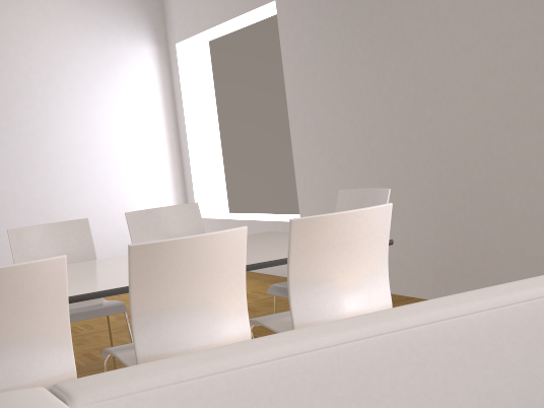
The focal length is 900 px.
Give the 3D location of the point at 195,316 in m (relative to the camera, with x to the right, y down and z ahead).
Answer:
(-0.29, 0.42, 3.34)

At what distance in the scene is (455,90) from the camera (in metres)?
5.93

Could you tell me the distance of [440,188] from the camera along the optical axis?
6189 millimetres

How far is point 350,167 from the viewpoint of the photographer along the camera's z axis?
281 inches

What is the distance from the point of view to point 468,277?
606 cm

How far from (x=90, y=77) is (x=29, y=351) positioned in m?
6.96

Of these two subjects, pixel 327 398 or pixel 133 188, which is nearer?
pixel 327 398

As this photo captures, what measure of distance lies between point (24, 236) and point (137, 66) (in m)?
5.20

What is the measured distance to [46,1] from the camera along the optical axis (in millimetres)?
9428

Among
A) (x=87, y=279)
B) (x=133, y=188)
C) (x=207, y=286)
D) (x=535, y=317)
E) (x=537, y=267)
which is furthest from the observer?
(x=133, y=188)

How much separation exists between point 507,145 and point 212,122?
5.00 meters

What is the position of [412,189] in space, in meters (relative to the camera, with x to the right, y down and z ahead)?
(0.99, -0.10, 6.47)

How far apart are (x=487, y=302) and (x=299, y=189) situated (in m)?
6.07

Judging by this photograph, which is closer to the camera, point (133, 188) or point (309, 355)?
point (309, 355)

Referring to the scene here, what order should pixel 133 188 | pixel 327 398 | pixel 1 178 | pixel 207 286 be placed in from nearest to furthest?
1. pixel 327 398
2. pixel 207 286
3. pixel 1 178
4. pixel 133 188

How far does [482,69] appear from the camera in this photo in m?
5.69

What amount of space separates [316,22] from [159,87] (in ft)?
10.4

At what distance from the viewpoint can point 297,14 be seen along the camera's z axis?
7527 millimetres

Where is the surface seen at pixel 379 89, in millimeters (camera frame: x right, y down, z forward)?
(776, -832, 6666)

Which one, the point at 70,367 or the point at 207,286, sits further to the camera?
the point at 207,286

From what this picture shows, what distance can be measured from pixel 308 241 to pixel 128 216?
202 cm

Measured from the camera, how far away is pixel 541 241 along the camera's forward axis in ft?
17.8

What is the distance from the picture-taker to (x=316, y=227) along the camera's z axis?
3.51 meters
